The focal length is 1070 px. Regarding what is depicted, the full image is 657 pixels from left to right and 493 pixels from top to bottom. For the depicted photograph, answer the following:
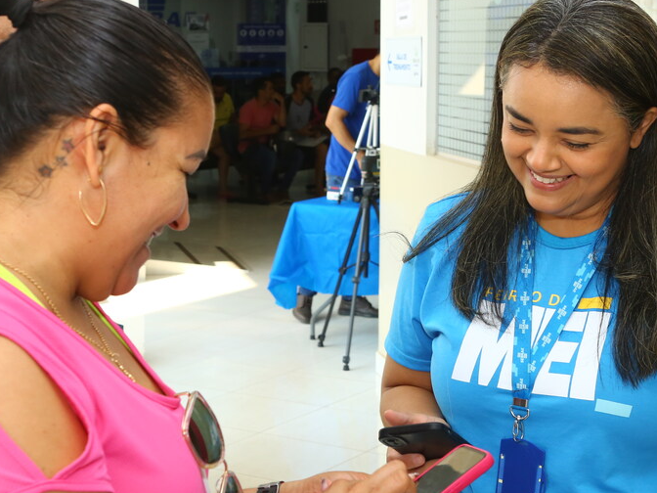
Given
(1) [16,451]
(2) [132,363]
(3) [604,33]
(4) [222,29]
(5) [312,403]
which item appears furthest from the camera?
(4) [222,29]

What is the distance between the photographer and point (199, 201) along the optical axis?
40.4 ft

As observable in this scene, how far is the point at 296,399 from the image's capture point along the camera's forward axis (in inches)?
202

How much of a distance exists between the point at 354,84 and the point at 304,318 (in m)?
1.45

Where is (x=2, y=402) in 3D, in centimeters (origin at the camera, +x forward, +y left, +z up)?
(76, 23, -11)

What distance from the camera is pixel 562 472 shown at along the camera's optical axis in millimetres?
1383

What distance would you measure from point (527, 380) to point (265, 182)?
11.1 meters

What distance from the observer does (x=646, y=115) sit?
56.7 inches

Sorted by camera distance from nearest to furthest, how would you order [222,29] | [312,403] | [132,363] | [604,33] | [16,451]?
[16,451], [132,363], [604,33], [312,403], [222,29]

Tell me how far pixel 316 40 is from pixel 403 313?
573 inches

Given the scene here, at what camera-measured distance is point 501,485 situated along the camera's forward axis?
4.62ft

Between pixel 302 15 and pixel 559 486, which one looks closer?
pixel 559 486

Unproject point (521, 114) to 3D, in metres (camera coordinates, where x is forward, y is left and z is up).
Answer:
(1.45, -0.26, 0.18)

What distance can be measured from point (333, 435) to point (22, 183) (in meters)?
3.85

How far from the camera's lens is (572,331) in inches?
55.4

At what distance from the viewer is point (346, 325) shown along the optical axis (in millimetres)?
6703

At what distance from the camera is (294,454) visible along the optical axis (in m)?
4.38

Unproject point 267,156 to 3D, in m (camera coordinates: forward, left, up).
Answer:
(12.38, 0.71, 1.04)

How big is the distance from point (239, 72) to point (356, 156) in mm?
10143

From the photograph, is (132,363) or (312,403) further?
(312,403)

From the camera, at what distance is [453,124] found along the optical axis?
4.52 meters

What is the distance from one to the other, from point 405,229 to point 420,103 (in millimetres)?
615
